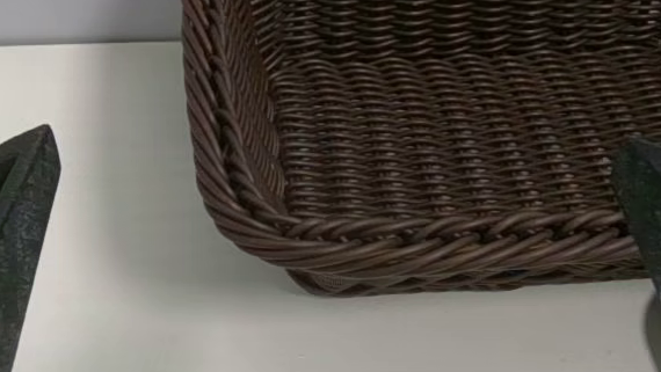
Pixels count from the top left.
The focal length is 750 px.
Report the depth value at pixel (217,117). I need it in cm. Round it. I'd estimate 25 centimetres.
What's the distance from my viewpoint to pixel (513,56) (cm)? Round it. I'd say 40 centimetres.
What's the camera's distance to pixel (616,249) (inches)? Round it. 9 inches.
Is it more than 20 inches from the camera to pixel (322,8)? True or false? false
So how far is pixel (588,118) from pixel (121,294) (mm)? Around 240 millimetres.
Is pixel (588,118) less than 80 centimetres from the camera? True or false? true
